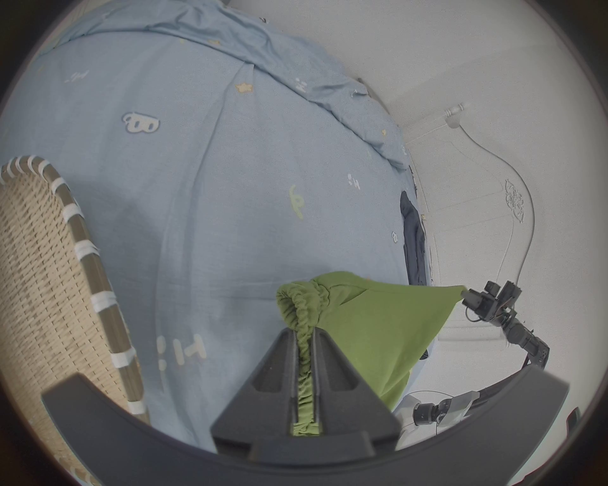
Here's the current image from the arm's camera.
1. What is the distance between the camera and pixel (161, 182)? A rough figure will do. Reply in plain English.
Estimated at 5 inches.
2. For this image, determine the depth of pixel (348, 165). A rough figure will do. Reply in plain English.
Maybe 15 inches.
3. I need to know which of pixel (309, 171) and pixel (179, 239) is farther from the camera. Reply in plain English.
The farther one is pixel (309, 171).
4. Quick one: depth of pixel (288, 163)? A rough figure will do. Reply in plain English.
It's about 10 inches away.
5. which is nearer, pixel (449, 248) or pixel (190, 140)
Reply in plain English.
Pixel (190, 140).
